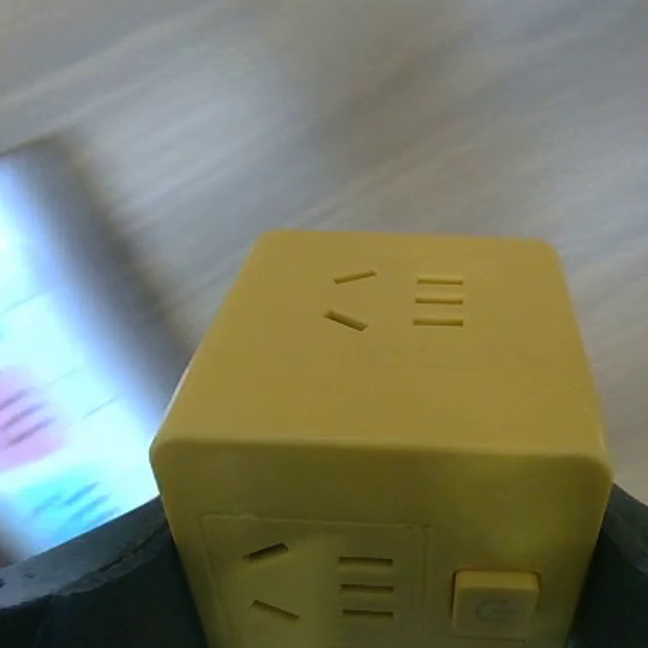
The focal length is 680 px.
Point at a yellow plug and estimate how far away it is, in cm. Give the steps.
Pixel: (381, 462)
Opposite edges: (153, 450), (608, 471)
Span in pixels = sqrt((608 - 153)**2 + (471 - 450)**2) = 455 px
Real span ~ 5.8 cm
Distance = focal length * real span / span in pixels = 680 * 5.8 / 455 = 8.7 cm
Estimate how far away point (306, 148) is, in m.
0.214
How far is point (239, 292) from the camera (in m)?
0.111
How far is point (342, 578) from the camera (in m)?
0.097
